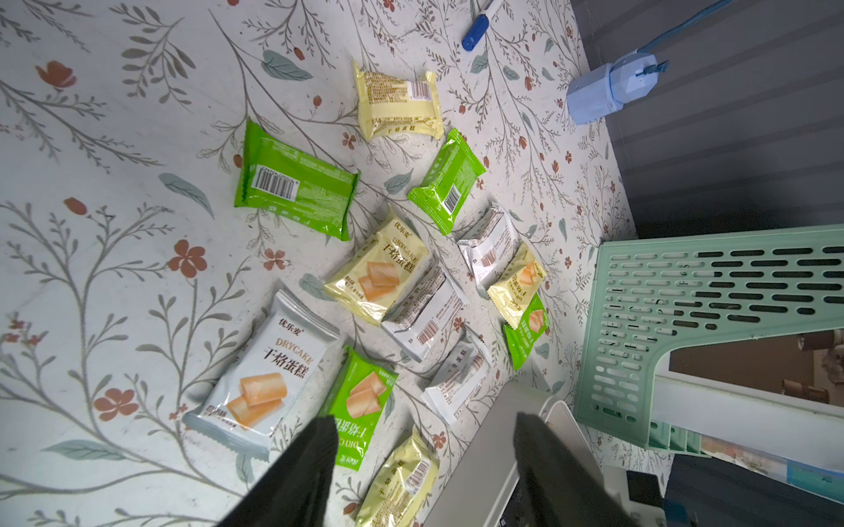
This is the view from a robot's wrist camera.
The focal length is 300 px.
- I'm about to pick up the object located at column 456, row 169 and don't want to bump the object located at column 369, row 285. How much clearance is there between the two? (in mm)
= 33
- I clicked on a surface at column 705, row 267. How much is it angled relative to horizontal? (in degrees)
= 89
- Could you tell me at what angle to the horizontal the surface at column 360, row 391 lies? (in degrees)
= 0
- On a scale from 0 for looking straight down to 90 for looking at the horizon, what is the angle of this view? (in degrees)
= 36
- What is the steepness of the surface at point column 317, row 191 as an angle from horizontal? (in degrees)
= 0
